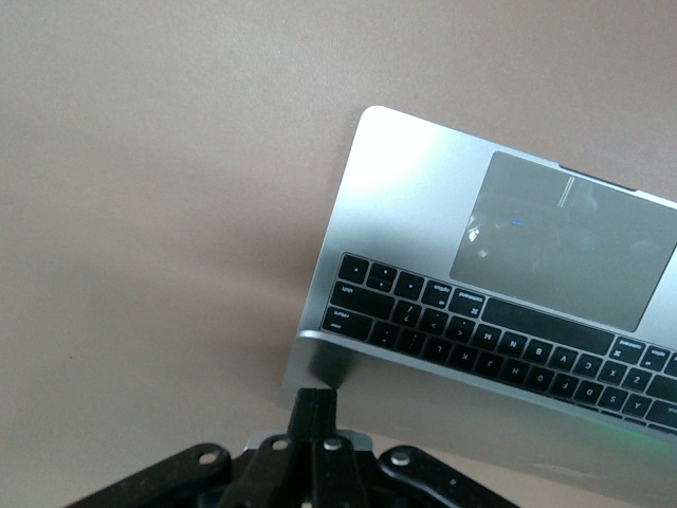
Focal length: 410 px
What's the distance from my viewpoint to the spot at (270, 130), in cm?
About 25 cm from the camera.
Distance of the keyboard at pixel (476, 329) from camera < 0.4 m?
Yes
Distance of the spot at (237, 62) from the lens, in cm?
Estimated at 24 cm.
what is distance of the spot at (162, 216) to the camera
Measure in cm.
Maybe 27 cm.
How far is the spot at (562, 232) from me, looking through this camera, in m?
0.26 m, roughly.
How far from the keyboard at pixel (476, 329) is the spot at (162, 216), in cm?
That's roughly 22 cm.
